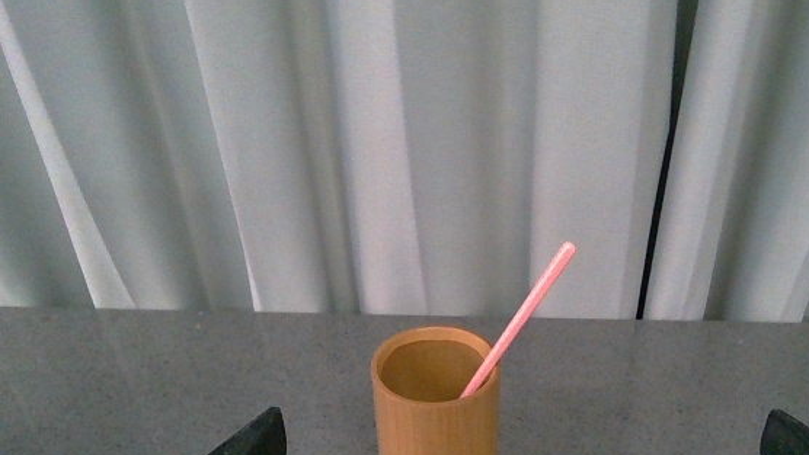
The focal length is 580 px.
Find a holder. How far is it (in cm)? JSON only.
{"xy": [434, 438], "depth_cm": 33.6}
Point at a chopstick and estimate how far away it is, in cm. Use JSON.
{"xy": [520, 317], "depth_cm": 33.5}
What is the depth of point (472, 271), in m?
0.642
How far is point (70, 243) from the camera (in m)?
0.653
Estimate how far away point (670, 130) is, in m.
0.567
